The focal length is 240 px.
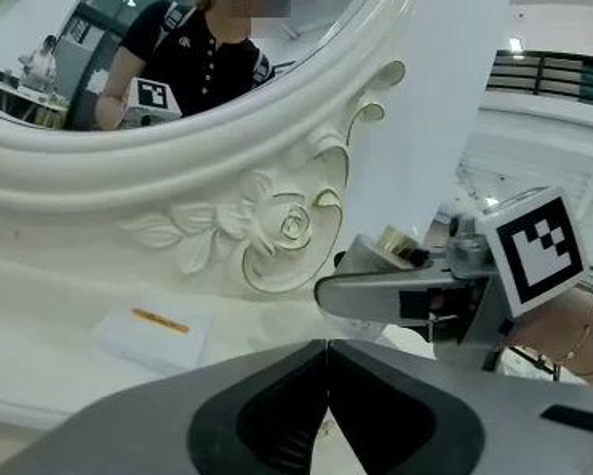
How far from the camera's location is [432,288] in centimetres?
14.6

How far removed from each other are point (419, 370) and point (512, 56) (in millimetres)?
2997

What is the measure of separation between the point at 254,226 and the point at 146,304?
0.100 metres

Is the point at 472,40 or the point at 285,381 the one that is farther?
the point at 472,40

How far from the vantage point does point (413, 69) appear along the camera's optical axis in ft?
0.919

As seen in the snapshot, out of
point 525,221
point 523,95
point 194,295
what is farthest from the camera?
point 523,95

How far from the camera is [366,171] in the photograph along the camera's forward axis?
0.310m

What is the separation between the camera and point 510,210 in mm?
115

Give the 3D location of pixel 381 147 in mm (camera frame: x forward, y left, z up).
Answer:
(308, -117, 125)

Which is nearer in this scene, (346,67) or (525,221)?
(525,221)

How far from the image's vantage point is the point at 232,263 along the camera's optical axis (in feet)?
0.665

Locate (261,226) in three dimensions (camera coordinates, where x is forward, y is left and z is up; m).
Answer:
(0.197, 0.029, 0.009)

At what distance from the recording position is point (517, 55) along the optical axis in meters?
1.384

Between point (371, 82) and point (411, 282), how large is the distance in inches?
7.26

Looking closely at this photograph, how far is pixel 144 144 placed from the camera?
12.8 centimetres

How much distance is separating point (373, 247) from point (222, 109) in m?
0.144

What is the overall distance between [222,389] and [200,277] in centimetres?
13.8

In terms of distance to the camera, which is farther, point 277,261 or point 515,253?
point 277,261

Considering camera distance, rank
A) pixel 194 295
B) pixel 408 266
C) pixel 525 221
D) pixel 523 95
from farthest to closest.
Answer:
pixel 523 95, pixel 194 295, pixel 408 266, pixel 525 221

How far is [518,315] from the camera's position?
11.5cm

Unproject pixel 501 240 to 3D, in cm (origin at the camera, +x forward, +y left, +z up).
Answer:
(11.9, -12.5, -0.3)

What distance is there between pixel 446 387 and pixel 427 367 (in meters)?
0.014

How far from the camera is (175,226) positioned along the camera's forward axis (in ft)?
0.547
